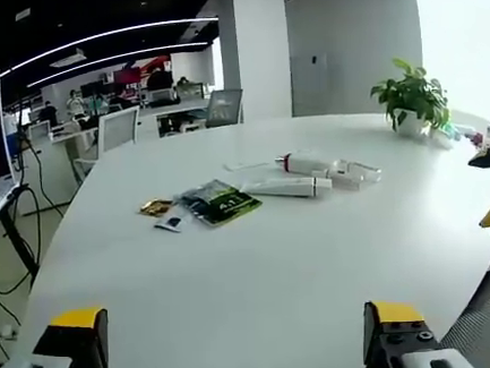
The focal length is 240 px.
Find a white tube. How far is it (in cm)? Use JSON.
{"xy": [308, 187], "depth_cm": 45.0}
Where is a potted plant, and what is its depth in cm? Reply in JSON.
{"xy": [414, 99], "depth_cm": 73.3}
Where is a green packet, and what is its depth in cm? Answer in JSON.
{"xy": [215, 203], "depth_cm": 46.5}
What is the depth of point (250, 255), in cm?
33.1
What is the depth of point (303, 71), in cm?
339.8
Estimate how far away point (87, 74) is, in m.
4.511
